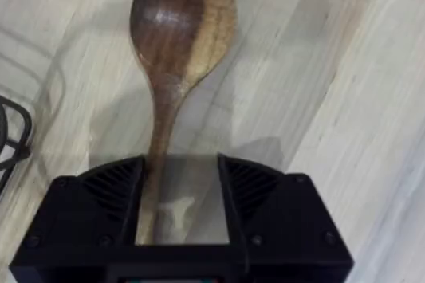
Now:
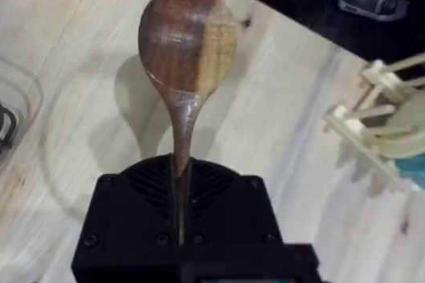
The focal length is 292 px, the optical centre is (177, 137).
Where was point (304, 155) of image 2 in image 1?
out of view
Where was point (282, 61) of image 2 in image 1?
[412, 17]
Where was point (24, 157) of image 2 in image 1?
[46, 166]
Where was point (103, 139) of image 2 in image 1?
[147, 141]
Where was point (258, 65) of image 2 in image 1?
[373, 25]
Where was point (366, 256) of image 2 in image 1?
out of view
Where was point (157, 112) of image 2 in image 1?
[221, 100]
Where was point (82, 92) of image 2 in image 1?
[117, 75]
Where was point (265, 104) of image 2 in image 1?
[382, 84]
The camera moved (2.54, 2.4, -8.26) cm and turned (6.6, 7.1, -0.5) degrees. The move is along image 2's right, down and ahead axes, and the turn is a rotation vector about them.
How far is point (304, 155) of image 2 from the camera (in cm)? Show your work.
In image 1: out of view, so can't triangulate
Depth by eye ≈ 31.3 cm
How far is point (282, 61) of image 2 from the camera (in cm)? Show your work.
In image 1: (412, 17)
Lens distortion: small
Without the rotation = (412, 17) rotated by (-6.6, -7.1, 0.5) degrees = (351, 64)
Shift in x = 351 − 282 = 69 px
Pixels from centre = 351 − 177 = 174 px
Depth = (focal length × move right − pixels from centre × move ahead) / shift = (292 × 2.54 − 174 × (-8.26)) / 69 = (741.68 − (-1437.24)) / 69 = 2178.92 / 69 = 31.6 cm
